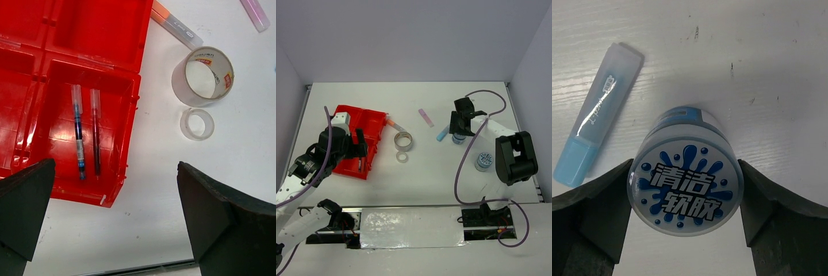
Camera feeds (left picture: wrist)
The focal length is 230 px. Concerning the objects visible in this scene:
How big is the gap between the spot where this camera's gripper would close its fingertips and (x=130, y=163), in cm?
20.6

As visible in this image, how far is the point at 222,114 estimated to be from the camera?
0.396 m

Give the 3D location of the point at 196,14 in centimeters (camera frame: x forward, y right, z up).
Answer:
(39.7, 10.2, 21.4)

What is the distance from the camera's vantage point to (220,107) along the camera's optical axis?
0.396 metres

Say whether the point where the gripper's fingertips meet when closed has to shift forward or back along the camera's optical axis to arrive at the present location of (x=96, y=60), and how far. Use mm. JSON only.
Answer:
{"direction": "forward", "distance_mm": 125}

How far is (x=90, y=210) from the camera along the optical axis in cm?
33.5

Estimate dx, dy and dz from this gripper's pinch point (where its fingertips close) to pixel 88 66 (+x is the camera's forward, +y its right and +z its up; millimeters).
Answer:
(123, -44, 104)

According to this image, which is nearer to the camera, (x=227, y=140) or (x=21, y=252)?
(x=21, y=252)

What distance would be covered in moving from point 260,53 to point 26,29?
40.0 centimetres

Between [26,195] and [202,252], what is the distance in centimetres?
8.6

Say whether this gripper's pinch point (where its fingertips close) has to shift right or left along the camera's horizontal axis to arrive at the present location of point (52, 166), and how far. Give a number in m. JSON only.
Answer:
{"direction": "left", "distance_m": 0.040}

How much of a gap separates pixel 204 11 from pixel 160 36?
98 mm

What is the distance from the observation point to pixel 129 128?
27.9cm

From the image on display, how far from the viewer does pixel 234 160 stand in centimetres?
39.6

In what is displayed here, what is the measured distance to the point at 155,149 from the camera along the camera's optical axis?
365 mm

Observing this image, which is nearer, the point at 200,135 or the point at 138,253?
the point at 138,253

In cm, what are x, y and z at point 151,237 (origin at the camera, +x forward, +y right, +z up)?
(35.4, 2.2, -15.6)

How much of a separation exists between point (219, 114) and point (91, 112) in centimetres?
21.7

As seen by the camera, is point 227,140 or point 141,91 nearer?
point 141,91

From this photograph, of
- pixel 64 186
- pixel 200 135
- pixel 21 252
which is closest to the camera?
pixel 21 252

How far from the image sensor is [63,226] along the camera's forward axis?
324mm

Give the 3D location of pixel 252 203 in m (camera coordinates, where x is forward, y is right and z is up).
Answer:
(0.080, 0.040, -0.023)

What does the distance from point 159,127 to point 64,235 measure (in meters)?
0.220

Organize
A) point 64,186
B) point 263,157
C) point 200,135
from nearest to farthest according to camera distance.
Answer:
point 64,186 < point 200,135 < point 263,157

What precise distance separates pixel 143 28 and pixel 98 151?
0.591 ft

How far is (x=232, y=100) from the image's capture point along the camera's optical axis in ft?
1.319

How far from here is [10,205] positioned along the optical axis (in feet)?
0.294
